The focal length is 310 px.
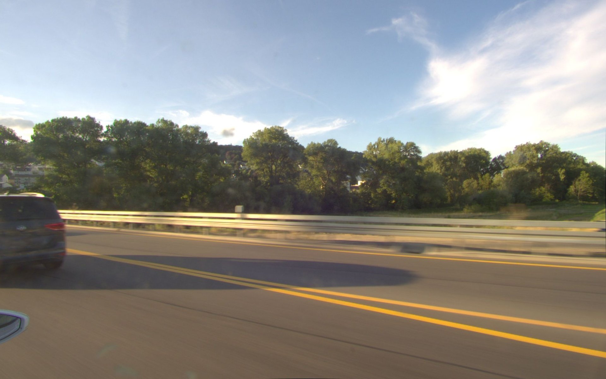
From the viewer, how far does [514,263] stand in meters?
7.43

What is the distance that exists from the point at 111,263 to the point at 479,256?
922 centimetres

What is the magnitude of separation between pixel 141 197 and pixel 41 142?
2757 centimetres

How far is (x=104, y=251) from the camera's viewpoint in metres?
9.07

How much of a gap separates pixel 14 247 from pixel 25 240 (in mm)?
193

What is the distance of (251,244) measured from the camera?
10.4 metres

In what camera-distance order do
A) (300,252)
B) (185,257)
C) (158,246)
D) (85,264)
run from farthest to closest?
1. (158,246)
2. (300,252)
3. (185,257)
4. (85,264)

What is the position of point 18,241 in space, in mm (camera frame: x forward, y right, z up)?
(5482, -5045, -779)

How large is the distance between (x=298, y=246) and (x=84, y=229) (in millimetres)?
13471

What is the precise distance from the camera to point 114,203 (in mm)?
79379

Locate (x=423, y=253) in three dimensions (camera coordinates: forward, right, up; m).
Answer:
(10.00, 3.87, -1.80)

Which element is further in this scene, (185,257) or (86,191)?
(86,191)

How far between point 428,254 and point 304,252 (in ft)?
11.4

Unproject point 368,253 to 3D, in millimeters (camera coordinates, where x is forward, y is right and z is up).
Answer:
(8809, 1859, -1595)

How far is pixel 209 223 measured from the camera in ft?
42.8

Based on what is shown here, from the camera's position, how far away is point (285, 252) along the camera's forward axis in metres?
8.80

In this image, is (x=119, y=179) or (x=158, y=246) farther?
(x=119, y=179)

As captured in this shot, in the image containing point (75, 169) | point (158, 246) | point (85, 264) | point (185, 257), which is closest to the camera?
point (85, 264)

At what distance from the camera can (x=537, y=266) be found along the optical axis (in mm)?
7214

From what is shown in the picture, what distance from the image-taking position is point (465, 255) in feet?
27.2

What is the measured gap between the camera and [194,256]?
8.23 m

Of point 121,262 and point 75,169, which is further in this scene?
point 75,169

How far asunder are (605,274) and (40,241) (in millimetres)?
11290
